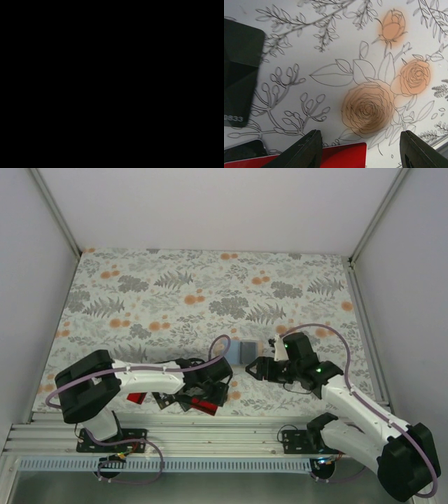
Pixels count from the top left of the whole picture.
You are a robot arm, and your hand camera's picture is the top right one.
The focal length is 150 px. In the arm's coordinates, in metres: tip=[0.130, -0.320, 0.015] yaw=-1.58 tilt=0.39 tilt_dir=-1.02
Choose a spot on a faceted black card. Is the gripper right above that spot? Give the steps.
Faceted black card: at (232, 73)
Going straight down, the gripper lands at: (356, 130)
Offset right in the picture: about -0.064 m
Offset up in the picture: about 0.044 m
Picture right, in the arm's axes = (cos(yaw), sin(yaw)) = (cos(-1.58), sin(-1.58)) = (-0.009, -1.000)
Picture up, in the arm's axes = (-sin(yaw), cos(yaw)) = (1.000, -0.009)
Move = offset right * picture right + offset up * picture up = -0.064 * (-0.009, -1.000) + 0.044 * (1.000, -0.009) = (0.045, 0.064) m
Goal = tip + move = (0.130, -0.320) + (0.045, 0.064) = (0.175, -0.256) m
Length of the move = sqrt(0.045^2 + 0.064^2) = 0.078 m
Lined up (within 0.02 m)? 0.078 >= 0.02, so no
